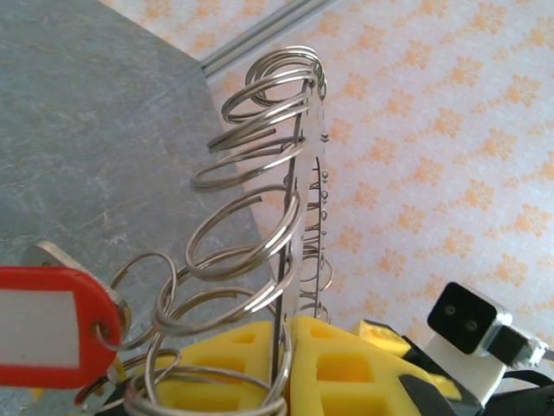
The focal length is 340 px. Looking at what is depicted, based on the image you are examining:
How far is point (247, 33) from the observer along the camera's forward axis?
0.735m

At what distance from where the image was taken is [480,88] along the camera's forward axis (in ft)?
1.950

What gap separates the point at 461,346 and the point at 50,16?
1.824 ft

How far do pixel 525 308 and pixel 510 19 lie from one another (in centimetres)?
49.5

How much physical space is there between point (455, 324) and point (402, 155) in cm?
45.8

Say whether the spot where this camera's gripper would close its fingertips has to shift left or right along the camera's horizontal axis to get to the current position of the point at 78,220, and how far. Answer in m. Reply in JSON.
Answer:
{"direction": "left", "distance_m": 0.202}

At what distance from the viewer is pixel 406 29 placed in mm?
636

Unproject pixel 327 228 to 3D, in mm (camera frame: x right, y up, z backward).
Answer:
(114, -41, -711)

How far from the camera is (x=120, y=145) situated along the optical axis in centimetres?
44.3

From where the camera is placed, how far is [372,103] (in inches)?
26.28

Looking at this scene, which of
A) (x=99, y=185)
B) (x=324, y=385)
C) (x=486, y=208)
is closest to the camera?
(x=324, y=385)

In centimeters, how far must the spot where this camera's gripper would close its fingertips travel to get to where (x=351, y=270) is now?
63.0

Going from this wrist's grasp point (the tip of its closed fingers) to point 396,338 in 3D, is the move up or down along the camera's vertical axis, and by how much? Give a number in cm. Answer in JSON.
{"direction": "down", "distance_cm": 5.9}

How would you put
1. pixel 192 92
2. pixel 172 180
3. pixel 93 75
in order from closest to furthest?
pixel 93 75 → pixel 172 180 → pixel 192 92

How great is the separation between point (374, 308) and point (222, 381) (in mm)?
674

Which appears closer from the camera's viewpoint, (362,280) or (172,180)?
(172,180)

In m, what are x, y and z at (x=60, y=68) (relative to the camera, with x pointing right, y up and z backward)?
(-0.252, 0.167, -0.400)

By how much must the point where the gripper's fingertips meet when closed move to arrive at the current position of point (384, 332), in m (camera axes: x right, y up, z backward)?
(0.079, -0.054, -0.150)

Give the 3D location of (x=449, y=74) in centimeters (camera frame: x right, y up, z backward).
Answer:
(32.1, 24.2, -61.2)

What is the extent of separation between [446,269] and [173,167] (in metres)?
0.518

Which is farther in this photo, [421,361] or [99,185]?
[99,185]

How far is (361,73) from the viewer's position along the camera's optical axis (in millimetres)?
673

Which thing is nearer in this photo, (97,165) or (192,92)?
(97,165)

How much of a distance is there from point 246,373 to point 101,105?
0.460 m

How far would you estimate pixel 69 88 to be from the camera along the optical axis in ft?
1.313

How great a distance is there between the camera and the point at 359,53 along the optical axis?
0.672 meters

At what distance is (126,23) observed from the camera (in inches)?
21.80
